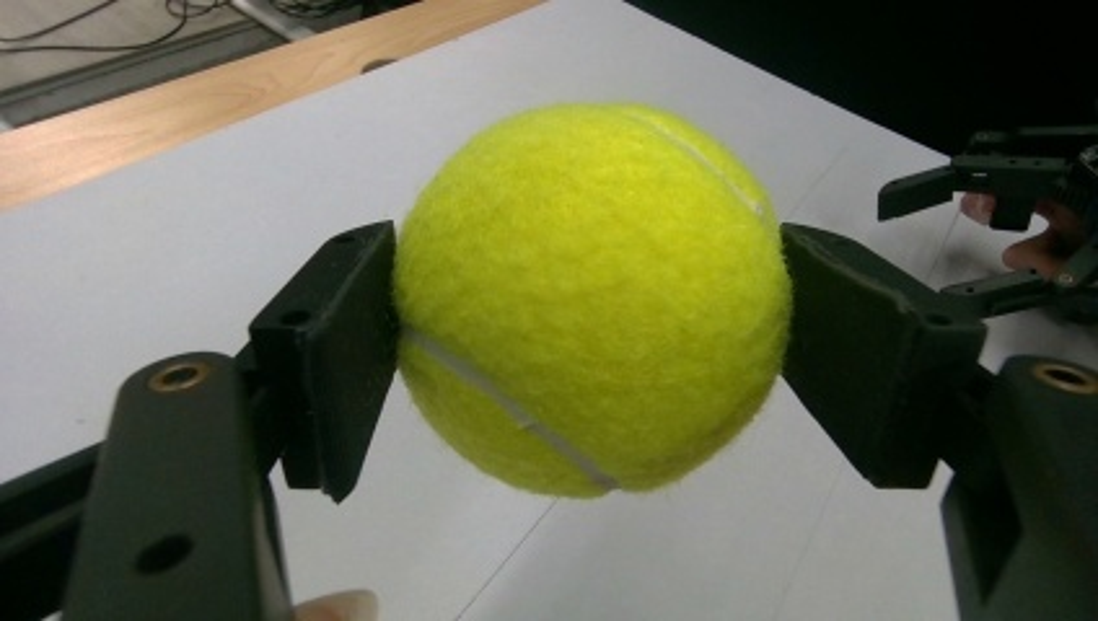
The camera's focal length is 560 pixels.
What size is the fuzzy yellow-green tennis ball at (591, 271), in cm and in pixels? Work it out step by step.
Actual size ≈ 6.3 cm
Edge pixels: (591, 104), (591, 495)
Size in the image = 495 − 104 = 391 px
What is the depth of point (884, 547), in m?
0.238
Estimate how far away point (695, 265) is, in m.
0.079
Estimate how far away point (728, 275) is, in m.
0.081
